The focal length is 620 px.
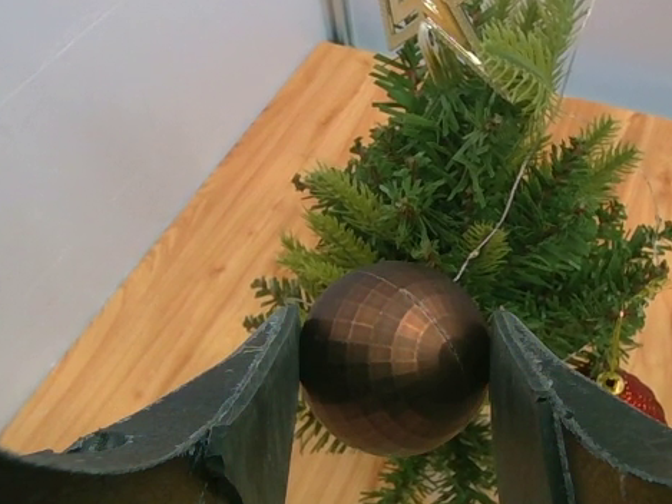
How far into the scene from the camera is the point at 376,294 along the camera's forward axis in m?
0.14

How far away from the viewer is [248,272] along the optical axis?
2.198 feet

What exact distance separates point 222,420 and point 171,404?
0.038 feet

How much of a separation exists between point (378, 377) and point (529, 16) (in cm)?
15.3

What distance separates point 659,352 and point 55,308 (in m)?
0.57

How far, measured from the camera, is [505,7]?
0.23 m

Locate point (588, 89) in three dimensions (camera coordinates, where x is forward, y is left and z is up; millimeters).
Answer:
(794, -337, 217)

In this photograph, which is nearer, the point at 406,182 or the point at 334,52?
the point at 406,182

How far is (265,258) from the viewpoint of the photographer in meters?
0.68

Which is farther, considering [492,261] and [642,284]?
[642,284]

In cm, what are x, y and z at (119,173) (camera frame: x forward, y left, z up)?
(64.0, 21.3, 7.8)

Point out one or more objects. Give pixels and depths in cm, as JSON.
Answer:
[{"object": "brown bauble", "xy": [391, 358], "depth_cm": 13.2}]

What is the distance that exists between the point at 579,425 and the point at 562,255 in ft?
0.55

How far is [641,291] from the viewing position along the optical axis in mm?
256

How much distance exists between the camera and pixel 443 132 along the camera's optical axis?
21.7cm

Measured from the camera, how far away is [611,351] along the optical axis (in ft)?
0.80

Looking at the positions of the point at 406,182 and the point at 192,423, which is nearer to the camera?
the point at 192,423

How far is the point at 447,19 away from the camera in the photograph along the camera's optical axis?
18.6cm
